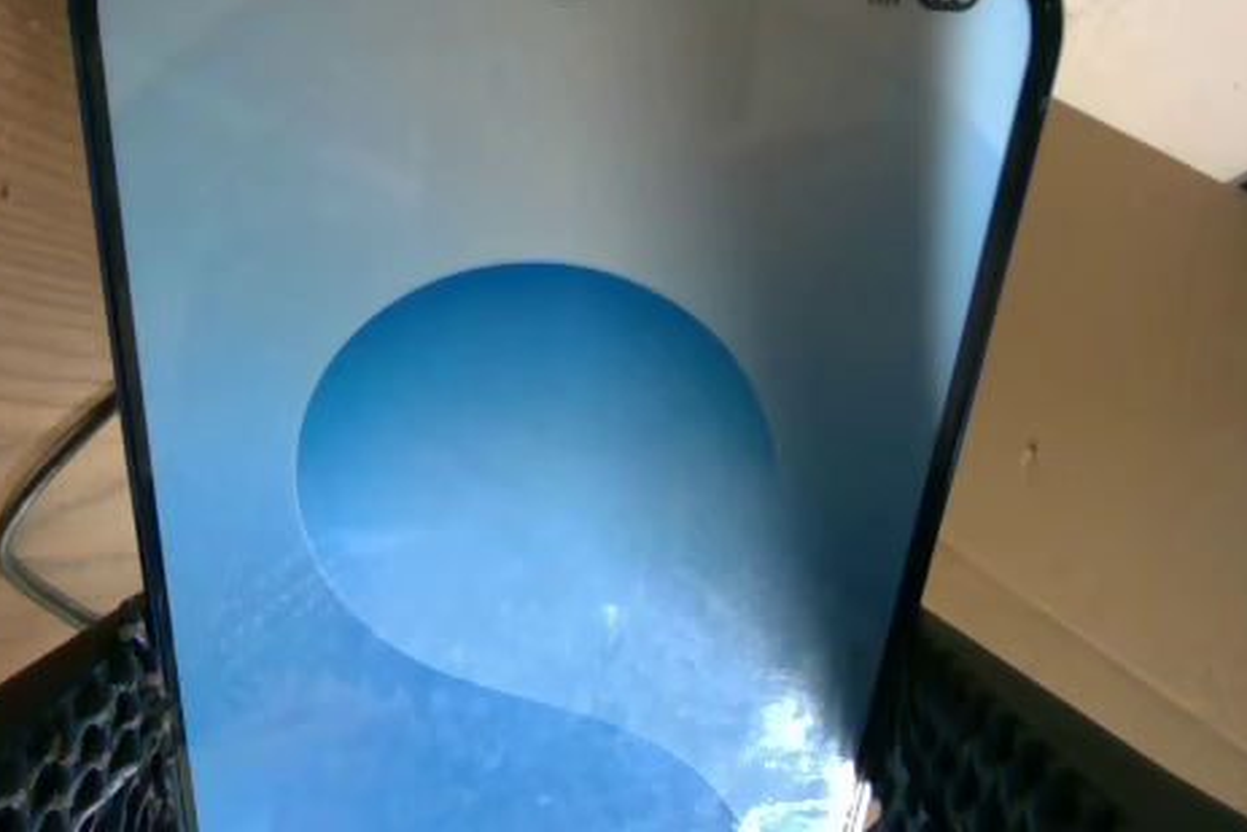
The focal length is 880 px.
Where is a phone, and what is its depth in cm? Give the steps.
Position in the image: (561, 157)
Edges: (118, 350), (980, 366)
Span in the image = √((980 - 118)² + (366 - 350)²) = 862 px
Actual span ≈ 7.5 cm
Depth = focal length · actual span / span in the image = 880 · 7.5 / 862 = 7.7 cm
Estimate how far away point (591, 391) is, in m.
0.08
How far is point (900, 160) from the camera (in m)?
0.07
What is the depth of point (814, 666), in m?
0.09
